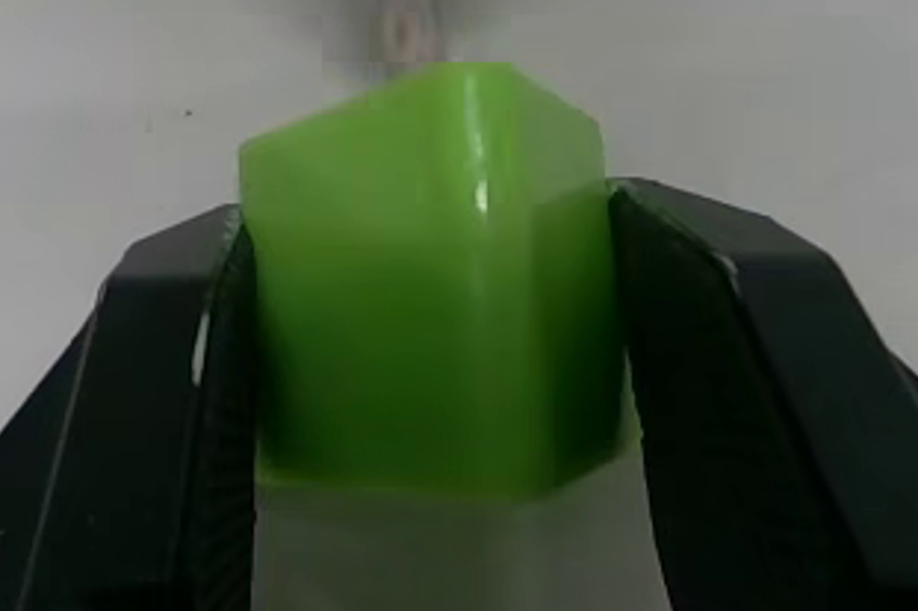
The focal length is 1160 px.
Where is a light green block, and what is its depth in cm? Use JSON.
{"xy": [423, 275], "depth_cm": 8.1}
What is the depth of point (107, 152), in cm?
10.5
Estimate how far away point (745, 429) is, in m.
0.069
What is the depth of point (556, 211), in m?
0.085
